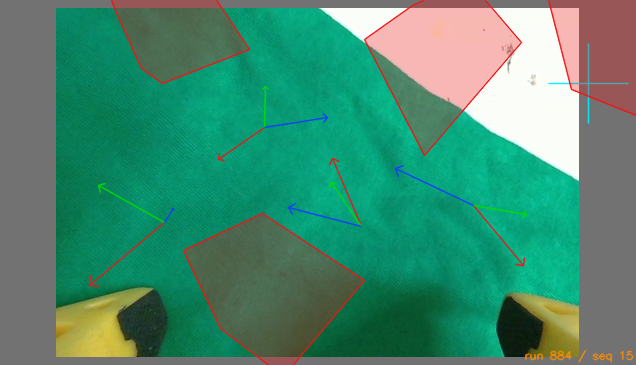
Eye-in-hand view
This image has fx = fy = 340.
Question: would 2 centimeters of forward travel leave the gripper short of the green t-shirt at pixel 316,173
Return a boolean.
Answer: true

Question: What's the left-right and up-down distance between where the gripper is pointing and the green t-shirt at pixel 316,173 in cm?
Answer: 0.4 left, 2.6 up

